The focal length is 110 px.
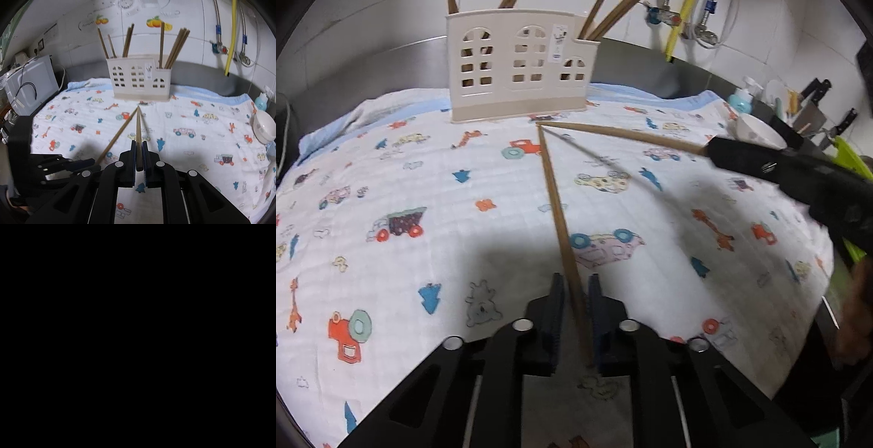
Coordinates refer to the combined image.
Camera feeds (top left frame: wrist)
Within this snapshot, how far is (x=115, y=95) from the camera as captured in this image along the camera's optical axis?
0.362 meters

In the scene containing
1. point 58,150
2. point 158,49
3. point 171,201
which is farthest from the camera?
point 158,49

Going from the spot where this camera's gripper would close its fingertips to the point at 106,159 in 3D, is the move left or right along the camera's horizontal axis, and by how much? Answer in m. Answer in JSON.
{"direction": "left", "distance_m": 0.062}

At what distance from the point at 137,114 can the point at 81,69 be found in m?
0.418

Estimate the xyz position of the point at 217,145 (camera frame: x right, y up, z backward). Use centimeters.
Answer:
(18.4, -6.6, -18.8)

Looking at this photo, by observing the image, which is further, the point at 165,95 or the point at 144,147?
the point at 165,95

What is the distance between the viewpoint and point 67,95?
0.438 m

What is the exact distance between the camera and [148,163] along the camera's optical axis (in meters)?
0.081

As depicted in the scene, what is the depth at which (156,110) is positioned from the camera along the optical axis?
29.8cm

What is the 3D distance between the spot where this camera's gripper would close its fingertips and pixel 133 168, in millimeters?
52

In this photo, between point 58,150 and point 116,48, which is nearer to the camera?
point 58,150

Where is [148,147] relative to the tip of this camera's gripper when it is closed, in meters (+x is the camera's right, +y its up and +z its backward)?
(0.020, -0.023, -0.079)

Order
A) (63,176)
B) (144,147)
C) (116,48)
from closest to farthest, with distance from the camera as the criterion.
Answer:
(144,147) → (63,176) → (116,48)

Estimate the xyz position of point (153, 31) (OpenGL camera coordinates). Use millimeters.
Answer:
(63, 329, -310)

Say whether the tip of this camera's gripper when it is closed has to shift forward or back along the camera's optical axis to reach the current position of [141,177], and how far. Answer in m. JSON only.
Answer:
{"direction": "forward", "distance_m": 0.032}

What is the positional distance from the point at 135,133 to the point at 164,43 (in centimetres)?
35.6

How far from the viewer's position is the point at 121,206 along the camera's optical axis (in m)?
0.121

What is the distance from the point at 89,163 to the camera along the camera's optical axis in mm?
168

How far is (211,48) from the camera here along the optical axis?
0.282m

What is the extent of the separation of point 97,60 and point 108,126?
14.35 inches

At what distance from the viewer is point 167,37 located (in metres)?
0.310

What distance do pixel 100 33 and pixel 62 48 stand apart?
407 mm

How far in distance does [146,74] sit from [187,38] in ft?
0.820

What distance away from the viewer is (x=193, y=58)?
1.109ft

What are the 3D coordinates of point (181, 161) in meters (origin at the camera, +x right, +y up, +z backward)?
(0.084, -0.084, -0.177)

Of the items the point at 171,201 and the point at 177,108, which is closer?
the point at 171,201

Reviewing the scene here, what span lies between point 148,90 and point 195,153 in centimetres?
22.1
